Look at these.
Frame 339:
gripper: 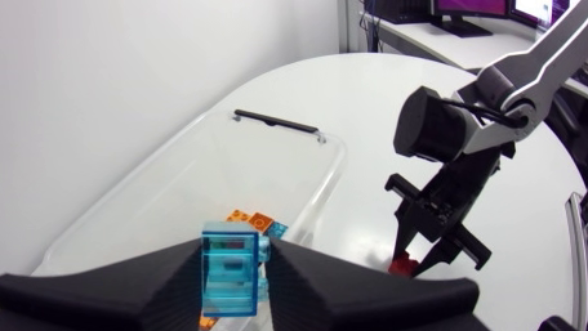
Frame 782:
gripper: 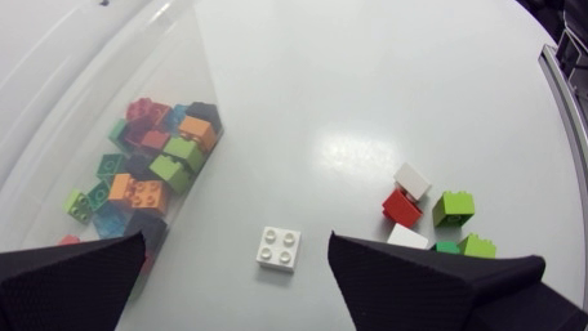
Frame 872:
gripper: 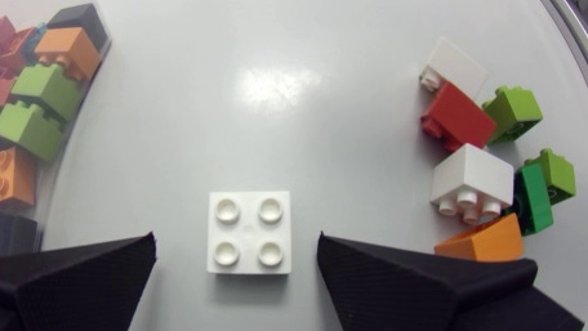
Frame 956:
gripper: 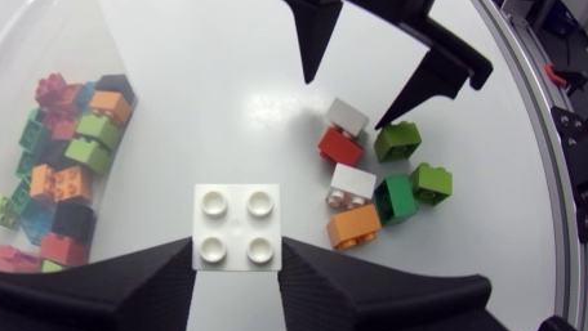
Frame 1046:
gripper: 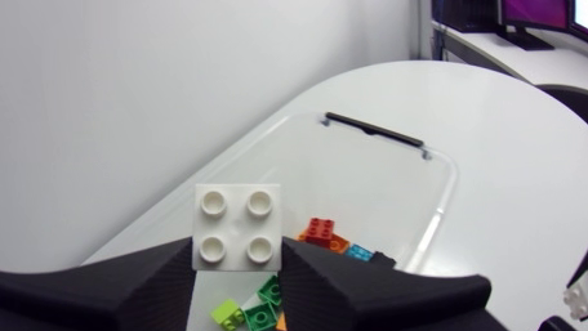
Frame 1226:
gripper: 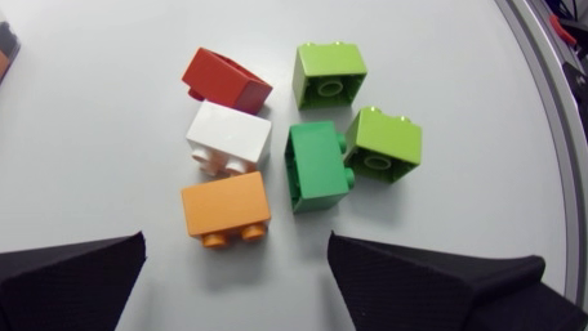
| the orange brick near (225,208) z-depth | 10.5 cm |
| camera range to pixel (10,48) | 14.5 cm |
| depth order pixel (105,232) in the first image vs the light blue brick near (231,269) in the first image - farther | pixel (105,232) in the first image |
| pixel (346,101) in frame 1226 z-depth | 16.1 cm |
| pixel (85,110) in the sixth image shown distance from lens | 14.4 cm |
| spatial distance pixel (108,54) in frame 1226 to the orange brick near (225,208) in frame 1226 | 14.5 cm |
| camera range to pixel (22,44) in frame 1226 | 15.9 cm |
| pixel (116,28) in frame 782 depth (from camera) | 25.5 cm |
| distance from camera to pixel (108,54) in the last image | 16.0 cm |
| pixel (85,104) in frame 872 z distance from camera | 14.0 cm |
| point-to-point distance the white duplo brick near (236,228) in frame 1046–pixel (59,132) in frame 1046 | 38.4 cm |
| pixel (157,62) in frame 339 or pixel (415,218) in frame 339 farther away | pixel (157,62) in frame 339 |
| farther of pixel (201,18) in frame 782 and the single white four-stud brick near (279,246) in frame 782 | pixel (201,18) in frame 782 |
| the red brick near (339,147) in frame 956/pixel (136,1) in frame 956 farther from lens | pixel (136,1) in frame 956 |
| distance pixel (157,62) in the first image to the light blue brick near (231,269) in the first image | 57.3 cm |
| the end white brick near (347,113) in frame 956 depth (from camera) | 23.3 cm |
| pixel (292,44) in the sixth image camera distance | 17.4 cm |
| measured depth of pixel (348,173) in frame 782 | 28.8 cm |
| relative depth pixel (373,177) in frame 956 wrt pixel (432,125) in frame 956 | -6.0 cm |
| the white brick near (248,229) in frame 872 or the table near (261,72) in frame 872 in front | the white brick |
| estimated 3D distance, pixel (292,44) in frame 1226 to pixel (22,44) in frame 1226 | 23.9 cm |
